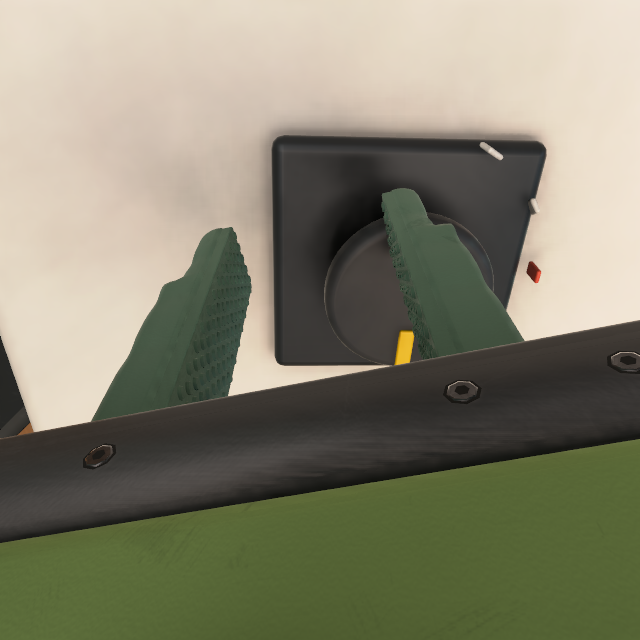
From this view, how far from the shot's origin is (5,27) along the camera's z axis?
0.574 feet

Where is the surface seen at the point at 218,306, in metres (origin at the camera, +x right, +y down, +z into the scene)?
(-0.028, -0.004, 0.144)

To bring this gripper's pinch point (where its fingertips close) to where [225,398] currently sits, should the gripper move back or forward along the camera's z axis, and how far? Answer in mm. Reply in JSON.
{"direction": "back", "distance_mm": 105}

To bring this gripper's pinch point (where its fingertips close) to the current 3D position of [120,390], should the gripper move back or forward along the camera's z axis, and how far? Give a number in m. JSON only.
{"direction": "back", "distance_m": 0.077}

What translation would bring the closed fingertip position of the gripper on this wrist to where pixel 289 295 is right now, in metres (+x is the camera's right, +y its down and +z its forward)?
(-0.011, 0.017, 0.040)

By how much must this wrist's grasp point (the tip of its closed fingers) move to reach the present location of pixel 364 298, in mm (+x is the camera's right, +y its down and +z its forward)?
(19, 19, 12)

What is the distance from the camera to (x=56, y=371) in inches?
9.85

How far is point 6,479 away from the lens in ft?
0.244

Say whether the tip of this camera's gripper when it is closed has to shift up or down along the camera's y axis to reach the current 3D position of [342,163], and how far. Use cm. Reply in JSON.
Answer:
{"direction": "up", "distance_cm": 3.0}

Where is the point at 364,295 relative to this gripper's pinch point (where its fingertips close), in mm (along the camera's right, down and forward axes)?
(19, 18, 11)

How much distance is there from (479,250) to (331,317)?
0.193 ft

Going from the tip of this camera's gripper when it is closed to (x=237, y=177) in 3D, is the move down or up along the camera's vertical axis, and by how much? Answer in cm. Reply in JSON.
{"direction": "up", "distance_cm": 2.8}

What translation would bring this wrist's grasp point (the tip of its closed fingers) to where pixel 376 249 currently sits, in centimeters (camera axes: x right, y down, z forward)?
(2.2, 0.2, 0.2)

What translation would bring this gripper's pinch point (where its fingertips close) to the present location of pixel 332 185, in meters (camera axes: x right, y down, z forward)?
(0.007, -0.023, 0.015)

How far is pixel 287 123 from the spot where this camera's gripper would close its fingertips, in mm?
48

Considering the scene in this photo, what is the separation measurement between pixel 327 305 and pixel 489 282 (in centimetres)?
6.0

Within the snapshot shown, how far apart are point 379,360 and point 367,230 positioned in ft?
0.179

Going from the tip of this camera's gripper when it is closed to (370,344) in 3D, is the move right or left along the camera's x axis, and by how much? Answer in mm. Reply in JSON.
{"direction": "right", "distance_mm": 22}

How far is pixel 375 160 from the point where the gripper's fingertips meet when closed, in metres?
0.040

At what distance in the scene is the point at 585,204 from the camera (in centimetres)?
21.9
